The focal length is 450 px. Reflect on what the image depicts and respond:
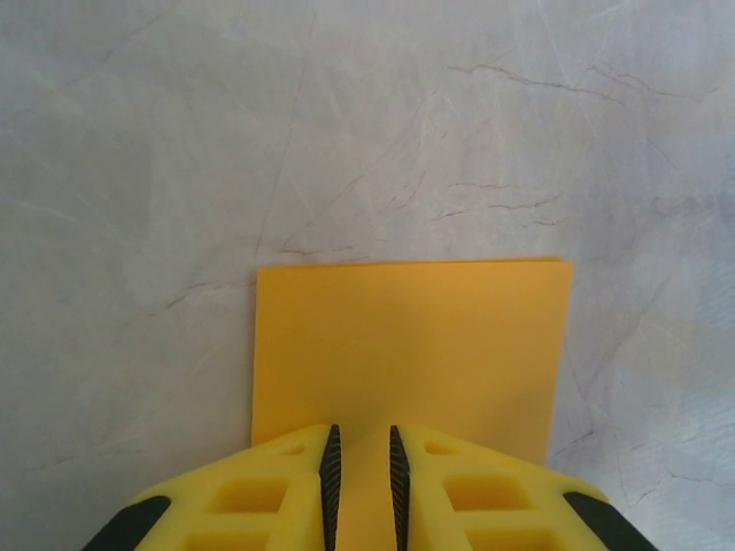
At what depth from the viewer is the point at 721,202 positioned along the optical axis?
0.191 m

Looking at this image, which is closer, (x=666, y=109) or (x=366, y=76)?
(x=366, y=76)

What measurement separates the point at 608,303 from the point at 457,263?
7.4cm

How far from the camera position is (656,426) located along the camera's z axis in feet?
0.618

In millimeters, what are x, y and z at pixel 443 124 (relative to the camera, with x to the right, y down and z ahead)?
(18, -34, 99)

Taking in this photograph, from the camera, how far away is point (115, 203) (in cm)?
6.6

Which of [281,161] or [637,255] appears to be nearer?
[281,161]

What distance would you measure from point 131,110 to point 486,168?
77 millimetres

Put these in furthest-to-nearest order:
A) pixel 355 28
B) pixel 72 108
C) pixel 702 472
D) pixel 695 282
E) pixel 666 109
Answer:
1. pixel 702 472
2. pixel 695 282
3. pixel 666 109
4. pixel 355 28
5. pixel 72 108

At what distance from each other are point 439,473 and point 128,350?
5.2cm

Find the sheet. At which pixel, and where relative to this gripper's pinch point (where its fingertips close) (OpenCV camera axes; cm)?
[414,346], offset (1.1, -1.9, 1.1)

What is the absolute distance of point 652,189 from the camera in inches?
6.13

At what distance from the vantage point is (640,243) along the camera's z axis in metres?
0.156

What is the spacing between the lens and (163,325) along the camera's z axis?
0.238 feet

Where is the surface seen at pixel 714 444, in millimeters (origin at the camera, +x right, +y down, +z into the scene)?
(185, 88, 234)

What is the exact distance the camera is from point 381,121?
0.090 m

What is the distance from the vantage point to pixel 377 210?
0.092 meters

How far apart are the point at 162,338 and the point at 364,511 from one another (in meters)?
0.063
